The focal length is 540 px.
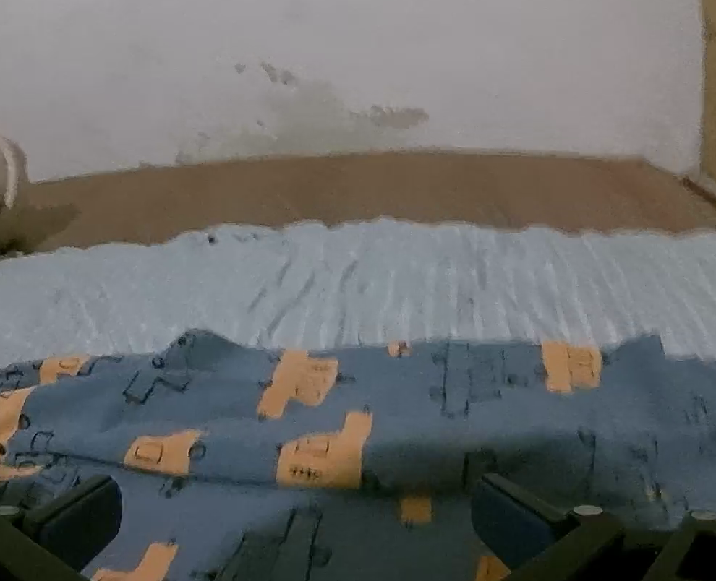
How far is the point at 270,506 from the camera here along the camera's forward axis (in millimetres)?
249

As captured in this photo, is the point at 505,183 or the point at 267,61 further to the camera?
the point at 267,61

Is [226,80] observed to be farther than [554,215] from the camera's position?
Yes

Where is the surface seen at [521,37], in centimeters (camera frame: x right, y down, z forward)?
(41.3, -62.6, 119.4)

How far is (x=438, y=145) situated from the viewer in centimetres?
134.5

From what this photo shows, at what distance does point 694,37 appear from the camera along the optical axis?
1.090m

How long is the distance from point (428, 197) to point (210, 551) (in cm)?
81.2

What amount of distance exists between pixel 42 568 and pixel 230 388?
27.8 centimetres

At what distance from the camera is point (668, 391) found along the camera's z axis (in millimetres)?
303

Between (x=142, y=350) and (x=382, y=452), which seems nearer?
(x=382, y=452)

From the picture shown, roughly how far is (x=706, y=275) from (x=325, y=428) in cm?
41.5

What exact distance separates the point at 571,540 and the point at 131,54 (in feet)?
5.196

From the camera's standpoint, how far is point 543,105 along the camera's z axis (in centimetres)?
125.6

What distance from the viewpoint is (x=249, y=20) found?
4.136 ft

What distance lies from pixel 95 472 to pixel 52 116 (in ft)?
5.079

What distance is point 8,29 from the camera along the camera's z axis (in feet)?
4.293

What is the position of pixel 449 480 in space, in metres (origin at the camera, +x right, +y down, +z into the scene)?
(0.047, 0.093, 0.254)

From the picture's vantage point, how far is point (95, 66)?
1350 millimetres

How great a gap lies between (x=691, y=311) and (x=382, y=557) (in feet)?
1.147

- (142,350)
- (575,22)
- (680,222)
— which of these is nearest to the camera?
(142,350)

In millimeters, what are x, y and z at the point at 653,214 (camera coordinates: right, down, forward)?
(513, -143, 835)

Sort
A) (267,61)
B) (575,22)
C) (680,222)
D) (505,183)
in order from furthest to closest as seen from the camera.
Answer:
(267,61) → (575,22) → (505,183) → (680,222)

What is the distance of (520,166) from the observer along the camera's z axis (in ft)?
3.786
